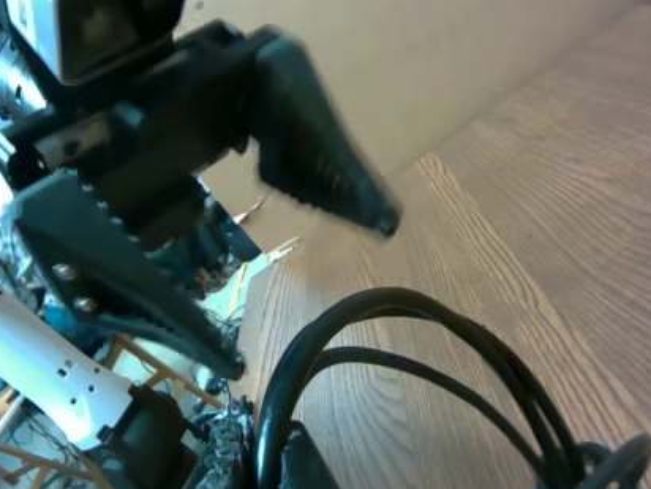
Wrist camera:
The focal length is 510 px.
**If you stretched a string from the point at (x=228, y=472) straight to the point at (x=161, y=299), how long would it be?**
about 8.1 centimetres

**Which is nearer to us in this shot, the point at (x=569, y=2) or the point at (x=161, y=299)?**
the point at (x=161, y=299)

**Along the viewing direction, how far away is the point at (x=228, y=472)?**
about 6.8 centimetres

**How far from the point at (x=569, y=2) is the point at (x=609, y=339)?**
about 66.3 centimetres

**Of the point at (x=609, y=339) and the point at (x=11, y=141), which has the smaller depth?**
the point at (x=11, y=141)

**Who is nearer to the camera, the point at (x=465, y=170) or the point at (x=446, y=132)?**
the point at (x=465, y=170)

